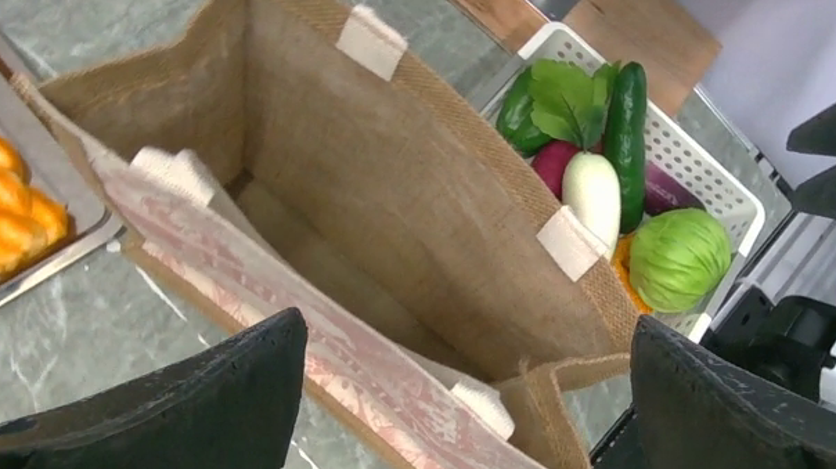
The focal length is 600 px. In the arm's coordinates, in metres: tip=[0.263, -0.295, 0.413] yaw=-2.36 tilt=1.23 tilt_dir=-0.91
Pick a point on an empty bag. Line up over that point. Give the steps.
Empty bag: at (404, 223)
Spot straight below the gripper: (328, 412)
Gap right in the picture ~ 0.035 m
Gap up in the picture ~ 0.136 m
Picture right, in the arm's axes = (cos(yaw), sin(yaw)) = (cos(-2.36), sin(-2.36)) = (-0.710, -0.704)
Picture up, in the arm's axes = (-sin(yaw), cos(yaw)) = (0.704, -0.710)
Move = gap right * picture right + gap up * picture up = 0.035 * (-0.710, -0.704) + 0.136 * (0.704, -0.710) = (0.071, -0.121) m
Target = tip + move = (0.263, -0.295) + (0.071, -0.121) = (0.334, -0.416) m
Length of the move = sqrt(0.071**2 + (-0.121)**2) = 0.140 m
Already lined up (within 0.02 m)? 0.140 >= 0.02, so no
